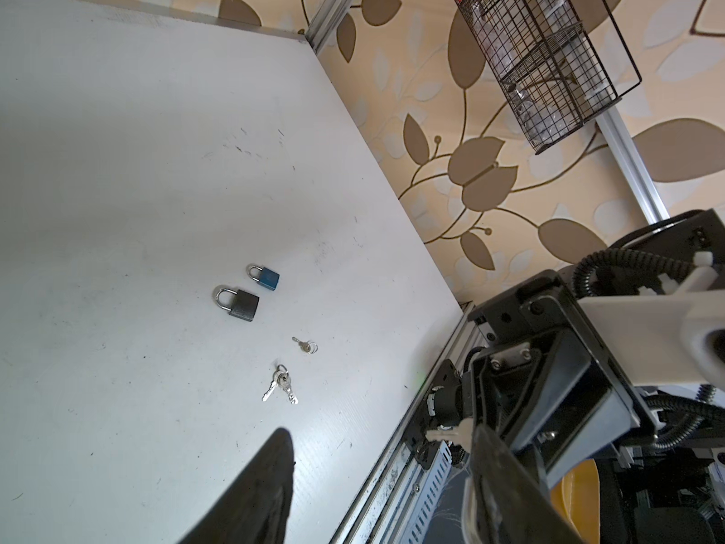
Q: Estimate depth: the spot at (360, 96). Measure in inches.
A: 29.8 in
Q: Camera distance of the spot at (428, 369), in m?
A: 0.589 m
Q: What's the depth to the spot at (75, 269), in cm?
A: 32.2 cm
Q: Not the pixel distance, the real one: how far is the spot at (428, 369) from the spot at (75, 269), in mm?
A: 525 mm
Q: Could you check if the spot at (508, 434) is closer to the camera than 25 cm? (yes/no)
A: yes
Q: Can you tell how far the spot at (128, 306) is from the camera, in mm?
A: 337 mm
